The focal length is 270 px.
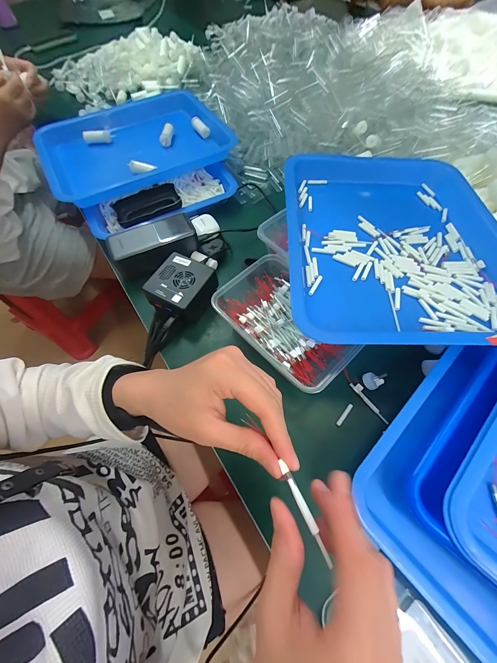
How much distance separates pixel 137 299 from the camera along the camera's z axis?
17.81 inches

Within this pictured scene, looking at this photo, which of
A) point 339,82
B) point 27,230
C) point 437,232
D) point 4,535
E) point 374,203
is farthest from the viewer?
point 27,230

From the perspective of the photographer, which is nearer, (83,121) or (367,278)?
(367,278)

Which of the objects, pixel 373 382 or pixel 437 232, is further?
pixel 437 232

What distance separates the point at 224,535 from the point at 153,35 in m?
1.251

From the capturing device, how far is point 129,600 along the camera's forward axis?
0.247 metres

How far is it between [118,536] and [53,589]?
131 millimetres

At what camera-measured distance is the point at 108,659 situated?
193 millimetres

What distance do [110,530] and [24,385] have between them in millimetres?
177

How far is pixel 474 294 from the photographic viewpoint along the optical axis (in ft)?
1.005

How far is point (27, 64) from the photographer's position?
1.787ft

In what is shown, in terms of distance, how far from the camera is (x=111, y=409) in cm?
22.9

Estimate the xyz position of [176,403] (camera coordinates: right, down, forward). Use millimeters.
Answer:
(-48, 48, 179)

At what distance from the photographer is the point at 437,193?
40.9 centimetres

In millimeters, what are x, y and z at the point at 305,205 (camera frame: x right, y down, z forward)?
(84, -186, 395)

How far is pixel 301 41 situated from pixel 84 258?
0.832 meters

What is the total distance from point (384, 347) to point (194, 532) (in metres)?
0.404

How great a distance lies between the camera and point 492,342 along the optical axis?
0.245m

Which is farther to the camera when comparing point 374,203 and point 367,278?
point 374,203

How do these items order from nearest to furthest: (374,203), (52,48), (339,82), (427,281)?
(427,281) < (374,203) < (339,82) < (52,48)

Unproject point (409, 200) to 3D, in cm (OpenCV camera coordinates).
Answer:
(24.6, -20.1, 40.9)

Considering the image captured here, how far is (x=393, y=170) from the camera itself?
42.7 centimetres

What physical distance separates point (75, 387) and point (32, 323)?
1138mm
